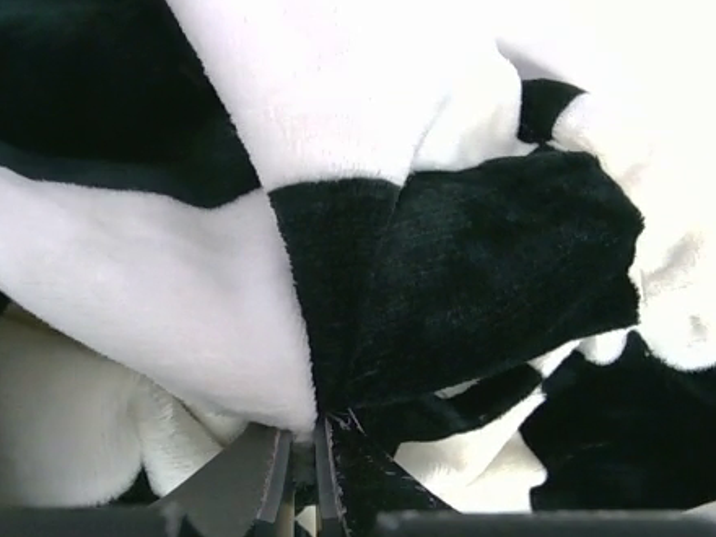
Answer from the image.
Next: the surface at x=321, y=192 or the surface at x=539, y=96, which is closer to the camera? The surface at x=321, y=192.
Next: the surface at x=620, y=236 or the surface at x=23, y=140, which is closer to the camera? The surface at x=23, y=140.
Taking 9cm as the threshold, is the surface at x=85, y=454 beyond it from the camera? Yes.
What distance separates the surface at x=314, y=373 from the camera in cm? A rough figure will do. 13cm.
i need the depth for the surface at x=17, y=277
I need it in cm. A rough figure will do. 12cm.
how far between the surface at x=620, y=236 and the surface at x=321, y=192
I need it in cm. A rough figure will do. 8cm.
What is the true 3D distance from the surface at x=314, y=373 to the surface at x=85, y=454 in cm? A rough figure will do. 5cm.
